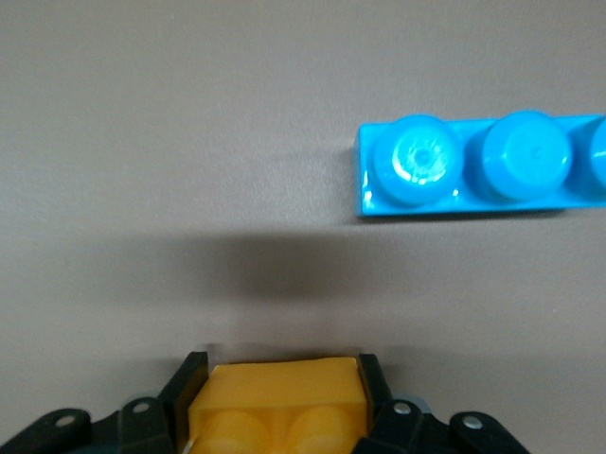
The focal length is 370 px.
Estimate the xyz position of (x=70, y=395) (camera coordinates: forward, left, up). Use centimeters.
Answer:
(17.1, 11.1, -7.8)

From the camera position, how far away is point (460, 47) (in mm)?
160

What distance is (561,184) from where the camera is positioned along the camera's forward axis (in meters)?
0.114

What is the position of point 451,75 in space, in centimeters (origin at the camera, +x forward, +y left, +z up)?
(16.0, -6.4, 6.9)

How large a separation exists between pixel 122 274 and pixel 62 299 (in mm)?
31

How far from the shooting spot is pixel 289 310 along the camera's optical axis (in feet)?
0.549

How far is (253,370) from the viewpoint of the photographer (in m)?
0.146

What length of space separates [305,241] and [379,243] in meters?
0.033

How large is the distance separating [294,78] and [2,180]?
0.142 metres

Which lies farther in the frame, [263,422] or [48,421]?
[263,422]

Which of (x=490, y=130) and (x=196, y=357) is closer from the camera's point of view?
(x=490, y=130)

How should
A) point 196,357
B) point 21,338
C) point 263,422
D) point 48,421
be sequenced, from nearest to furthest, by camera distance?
point 48,421 < point 263,422 < point 196,357 < point 21,338

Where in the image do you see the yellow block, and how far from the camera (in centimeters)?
(277, 406), 12.3 centimeters

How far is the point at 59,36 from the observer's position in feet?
0.539

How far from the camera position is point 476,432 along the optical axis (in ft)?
0.322

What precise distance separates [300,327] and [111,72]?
0.144m

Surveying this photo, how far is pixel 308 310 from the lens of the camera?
0.167 metres

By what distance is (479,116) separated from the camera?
0.161 metres
